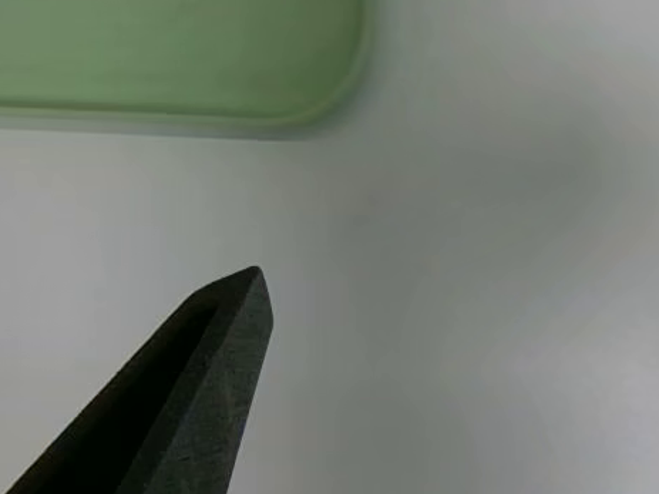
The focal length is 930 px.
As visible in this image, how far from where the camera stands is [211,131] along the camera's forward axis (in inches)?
13.63

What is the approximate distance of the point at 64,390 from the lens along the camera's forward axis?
364mm

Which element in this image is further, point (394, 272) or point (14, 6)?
point (14, 6)

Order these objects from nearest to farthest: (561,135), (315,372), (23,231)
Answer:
1. (561,135)
2. (315,372)
3. (23,231)

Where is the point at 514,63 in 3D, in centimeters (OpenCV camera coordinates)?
(6.3, -6.2, 31.5)

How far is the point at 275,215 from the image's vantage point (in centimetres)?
34.0

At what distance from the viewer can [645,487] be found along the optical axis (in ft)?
0.975

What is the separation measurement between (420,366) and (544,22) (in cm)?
12.5

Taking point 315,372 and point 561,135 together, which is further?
point 315,372

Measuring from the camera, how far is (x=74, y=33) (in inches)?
14.30

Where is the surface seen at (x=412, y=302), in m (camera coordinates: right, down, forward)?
(0.029, 0.019, 0.324)

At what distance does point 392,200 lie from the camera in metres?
0.327

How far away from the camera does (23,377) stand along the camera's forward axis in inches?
14.53

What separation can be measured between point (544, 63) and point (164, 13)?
135 millimetres

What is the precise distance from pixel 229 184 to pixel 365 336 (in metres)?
0.072

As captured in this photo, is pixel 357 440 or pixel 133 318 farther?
pixel 133 318

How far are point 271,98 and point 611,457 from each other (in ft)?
0.564

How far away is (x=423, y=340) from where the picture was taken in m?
0.323

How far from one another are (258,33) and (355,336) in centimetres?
11.0

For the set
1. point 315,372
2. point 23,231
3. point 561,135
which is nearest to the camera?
point 561,135

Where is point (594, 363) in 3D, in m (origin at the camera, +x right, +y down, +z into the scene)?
(0.090, 0.039, 0.304)

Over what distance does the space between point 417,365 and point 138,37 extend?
0.151 m

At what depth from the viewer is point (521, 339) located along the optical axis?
31.2 centimetres
